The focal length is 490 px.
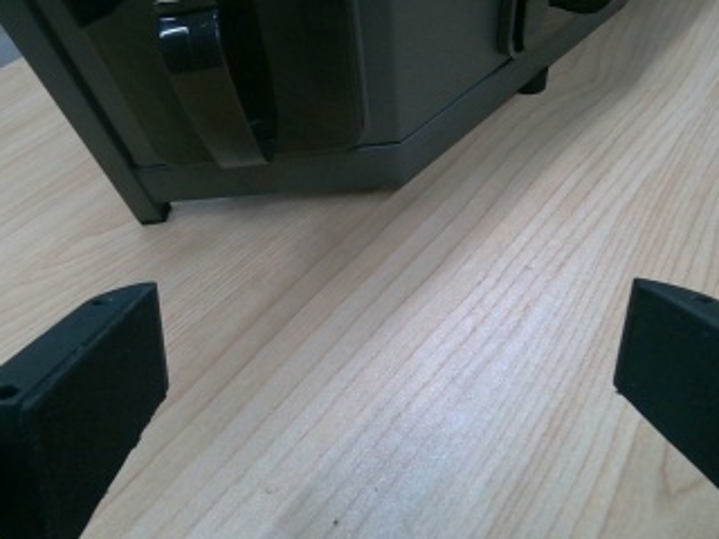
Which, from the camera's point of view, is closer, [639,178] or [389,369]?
[389,369]

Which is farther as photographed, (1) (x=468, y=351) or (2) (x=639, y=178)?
(2) (x=639, y=178)

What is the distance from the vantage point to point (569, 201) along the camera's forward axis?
15.7cm

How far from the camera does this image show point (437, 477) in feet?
0.357

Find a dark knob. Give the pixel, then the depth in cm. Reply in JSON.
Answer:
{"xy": [212, 86], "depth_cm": 10.4}

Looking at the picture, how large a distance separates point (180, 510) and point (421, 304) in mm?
80

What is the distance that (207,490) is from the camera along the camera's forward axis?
0.112m

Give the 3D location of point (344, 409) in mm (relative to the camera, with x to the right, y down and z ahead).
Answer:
(-4, 35, 121)

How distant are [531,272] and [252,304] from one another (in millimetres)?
82

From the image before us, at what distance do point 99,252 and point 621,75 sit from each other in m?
0.209

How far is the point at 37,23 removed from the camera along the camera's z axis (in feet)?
0.378

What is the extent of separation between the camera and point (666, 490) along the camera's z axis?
103 mm

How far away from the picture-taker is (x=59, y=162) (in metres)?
0.207

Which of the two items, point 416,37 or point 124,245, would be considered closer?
point 416,37

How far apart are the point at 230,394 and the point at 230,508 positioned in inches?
1.13

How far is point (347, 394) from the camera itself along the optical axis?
0.407 ft

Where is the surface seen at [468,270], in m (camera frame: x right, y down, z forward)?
(0.032, 0.000, 0.144)

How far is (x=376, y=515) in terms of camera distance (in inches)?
4.13
